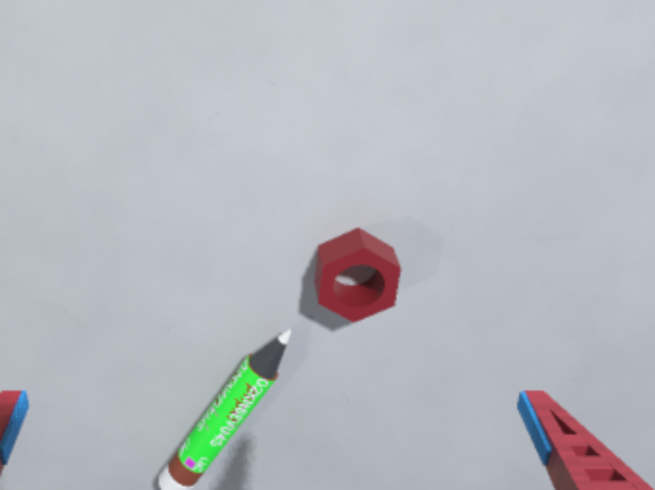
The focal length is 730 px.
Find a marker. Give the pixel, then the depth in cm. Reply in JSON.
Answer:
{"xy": [223, 418], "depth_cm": 33.2}

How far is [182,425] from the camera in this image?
352 mm

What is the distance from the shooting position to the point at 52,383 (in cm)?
33.1

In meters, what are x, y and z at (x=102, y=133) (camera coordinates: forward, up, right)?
(0.273, 0.043, -0.088)

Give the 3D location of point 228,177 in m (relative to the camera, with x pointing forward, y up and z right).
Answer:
(0.289, 0.027, -0.040)

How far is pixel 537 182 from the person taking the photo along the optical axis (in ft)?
1.006

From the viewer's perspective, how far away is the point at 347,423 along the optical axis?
36.3 cm

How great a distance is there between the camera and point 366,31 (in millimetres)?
266

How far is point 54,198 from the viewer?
284mm

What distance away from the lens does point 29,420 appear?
0.341 metres

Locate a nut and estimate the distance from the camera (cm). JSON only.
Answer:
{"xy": [359, 293], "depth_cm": 31.6}

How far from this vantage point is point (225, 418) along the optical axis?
331 millimetres
